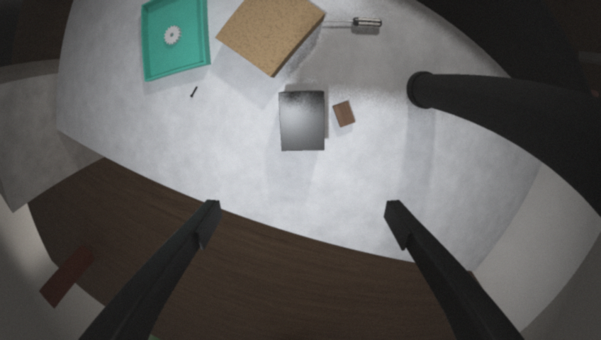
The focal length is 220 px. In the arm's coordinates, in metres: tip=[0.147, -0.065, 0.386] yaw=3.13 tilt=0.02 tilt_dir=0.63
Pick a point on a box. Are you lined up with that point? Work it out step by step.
Box: at (302, 120)
Where the gripper would land: (306, 121)
Error right in the picture ≈ -0.007 m
Error up in the picture ≈ 0.003 m
Picture right, in the arm's axes = (cos(yaw), sin(yaw)) = (cos(3.13), sin(3.13)) = (-1.000, 0.012)
Picture up, in the arm's axes = (-sin(yaw), cos(yaw)) = (-0.012, -1.000)
Move = error right * picture right + error up * picture up = -0.007 * (-1.000, 0.012) + 0.003 * (-0.012, -1.000) = (0.007, -0.003) m
New position = tip + move = (0.147, -0.065) + (0.007, -0.003) = (0.154, -0.068) m
Length of the move = sqrt(0.007^2 + (-0.003)^2) = 0.008 m
Lined up (within 0.02 m)? 0.008 < 0.02, so yes
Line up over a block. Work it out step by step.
Block: at (344, 114)
Where the gripper would land: (306, 121)
Error right in the picture ≈ 0.081 m
Error up in the picture ≈ 0.005 m
Picture right, in the arm's axes = (cos(yaw), sin(yaw)) = (cos(3.13), sin(3.13)) = (-1.000, 0.012)
Picture up, in the arm's axes = (-sin(yaw), cos(yaw)) = (-0.012, -1.000)
Move = error right * picture right + error up * picture up = 0.081 * (-1.000, 0.012) + 0.005 * (-0.012, -1.000) = (-0.081, -0.004) m
New position = tip + move = (0.147, -0.065) + (-0.081, -0.004) = (0.066, -0.069) m
Length of the move = sqrt((-0.081)^2 + (-0.004)^2) = 0.081 m
Lined up before the move (within 0.02 m)? 0.081 >= 0.02, so no
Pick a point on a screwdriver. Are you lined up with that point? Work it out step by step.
Screwdriver: at (363, 22)
Where the gripper would land: (306, 121)
Error right in the picture ≈ 0.120 m
Error up in the picture ≈ 0.212 m
Picture right, in the arm's axes = (cos(yaw), sin(yaw)) = (cos(3.13), sin(3.13)) = (-1.000, 0.012)
Picture up, in the arm's axes = (-sin(yaw), cos(yaw)) = (-0.012, -1.000)
Move = error right * picture right + error up * picture up = 0.120 * (-1.000, 0.012) + 0.212 * (-0.012, -1.000) = (-0.123, -0.211) m
New position = tip + move = (0.147, -0.065) + (-0.123, -0.211) = (0.024, -0.276) m
Length of the move = sqrt((-0.123)^2 + (-0.211)^2) = 0.244 m
Lined up (within 0.02 m)? 0.244 >= 0.02, so no
